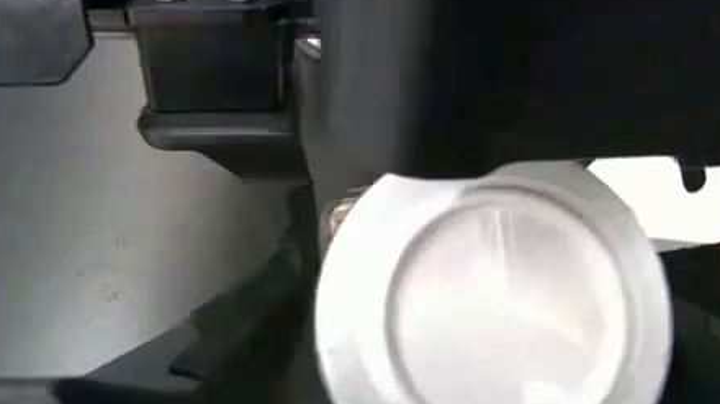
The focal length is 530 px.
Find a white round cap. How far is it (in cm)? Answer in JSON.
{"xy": [496, 318], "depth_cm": 6.4}
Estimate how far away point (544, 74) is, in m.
0.039
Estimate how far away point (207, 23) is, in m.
0.087
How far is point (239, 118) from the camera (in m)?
0.097
